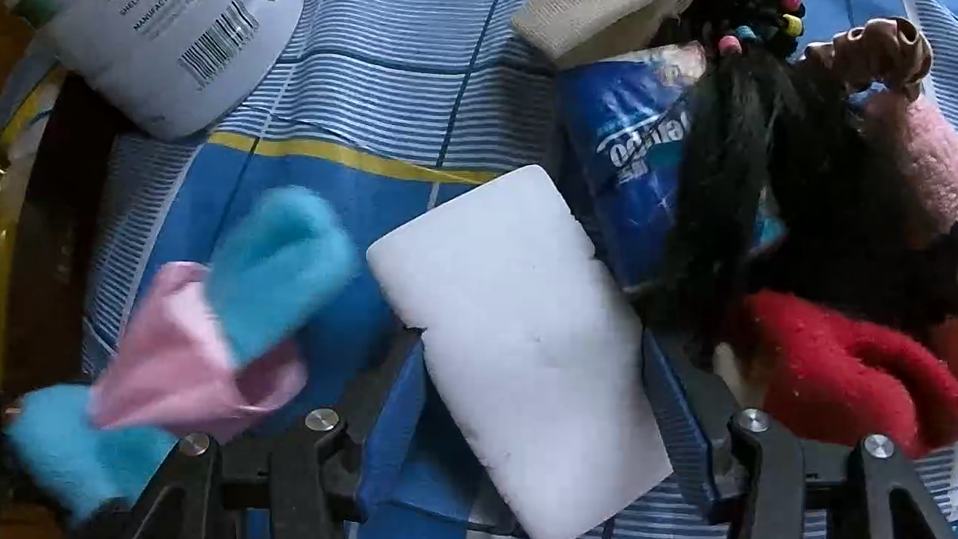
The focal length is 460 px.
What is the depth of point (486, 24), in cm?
18.1
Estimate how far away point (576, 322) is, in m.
0.12
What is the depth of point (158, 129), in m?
0.17
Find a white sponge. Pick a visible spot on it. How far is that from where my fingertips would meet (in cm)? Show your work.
Where the fingertips would meet: pixel (539, 335), depth ~ 12.9 cm
White sponge: pixel (524, 382), depth ~ 11.0 cm
Forward = object depth - fingertip depth = 11.0 - 12.9 = -1.9 cm
Right of the fingertips ~ -0.4 cm
Down from the fingertips ~ 0.7 cm
Straight-line distance = sqrt(forward**2 + right**2 + down**2) = sqrt((-1.9)**2 + (-0.4)**2 + 0.7**2) = 2.1 cm
